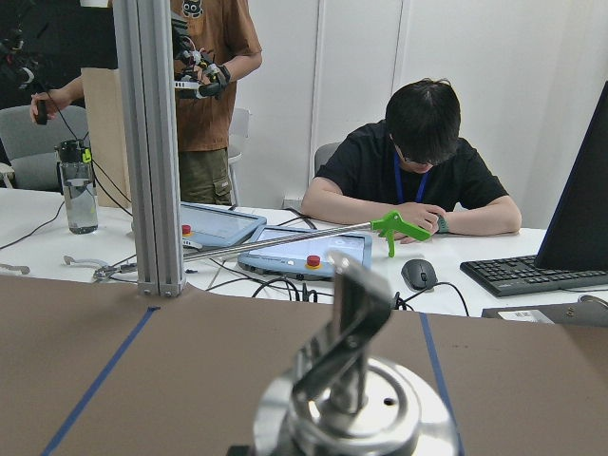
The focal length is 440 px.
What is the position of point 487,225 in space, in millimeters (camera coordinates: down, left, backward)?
(-2, -510, -1228)

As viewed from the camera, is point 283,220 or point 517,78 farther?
point 517,78

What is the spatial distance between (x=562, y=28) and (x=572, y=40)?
0.271ft

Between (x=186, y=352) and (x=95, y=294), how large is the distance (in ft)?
0.690

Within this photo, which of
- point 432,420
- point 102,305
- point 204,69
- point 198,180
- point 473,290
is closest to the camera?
point 432,420

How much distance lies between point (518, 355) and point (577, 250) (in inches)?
10.42

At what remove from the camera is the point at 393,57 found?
2.306m

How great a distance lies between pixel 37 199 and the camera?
1.354 metres

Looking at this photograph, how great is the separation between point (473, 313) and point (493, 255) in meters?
0.315

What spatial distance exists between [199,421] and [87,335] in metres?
0.220

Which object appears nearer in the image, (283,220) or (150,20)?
(150,20)

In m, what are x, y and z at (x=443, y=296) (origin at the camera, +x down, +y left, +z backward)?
(0.148, -0.289, -0.922)

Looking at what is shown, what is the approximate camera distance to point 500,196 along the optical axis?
1.304 m

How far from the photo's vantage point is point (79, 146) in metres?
1.066

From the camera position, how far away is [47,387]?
49.1cm

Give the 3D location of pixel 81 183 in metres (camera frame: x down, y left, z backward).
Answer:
(-0.106, 0.555, -1.087)

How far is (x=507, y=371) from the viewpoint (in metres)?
0.557

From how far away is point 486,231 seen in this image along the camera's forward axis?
1.235 metres

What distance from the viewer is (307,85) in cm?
238.0

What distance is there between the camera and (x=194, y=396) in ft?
1.611

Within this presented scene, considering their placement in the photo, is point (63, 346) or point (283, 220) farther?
point (283, 220)

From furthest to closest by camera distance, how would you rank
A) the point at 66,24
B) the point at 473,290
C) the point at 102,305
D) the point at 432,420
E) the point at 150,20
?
the point at 66,24 > the point at 473,290 > the point at 102,305 > the point at 150,20 > the point at 432,420

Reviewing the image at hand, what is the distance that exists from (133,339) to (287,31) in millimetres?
2083
